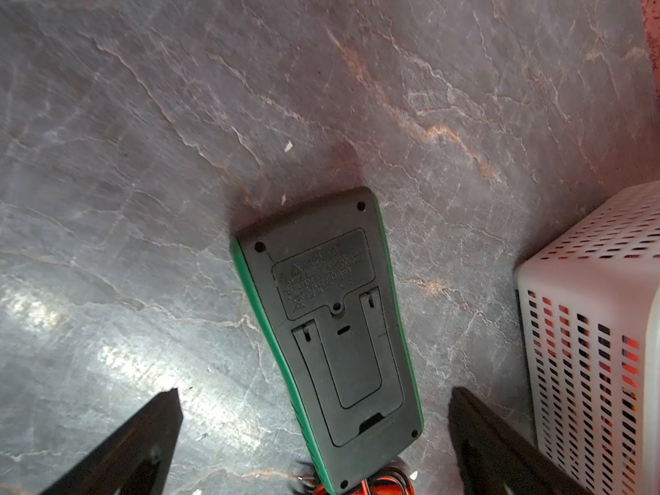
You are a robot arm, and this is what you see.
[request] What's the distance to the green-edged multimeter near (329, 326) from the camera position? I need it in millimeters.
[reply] 158
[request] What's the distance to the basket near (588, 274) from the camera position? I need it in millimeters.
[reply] 215
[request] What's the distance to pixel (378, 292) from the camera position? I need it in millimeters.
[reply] 169
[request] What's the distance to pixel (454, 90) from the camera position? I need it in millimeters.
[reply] 210
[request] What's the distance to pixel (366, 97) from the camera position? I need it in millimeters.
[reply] 179
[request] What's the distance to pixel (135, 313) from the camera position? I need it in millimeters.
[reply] 140
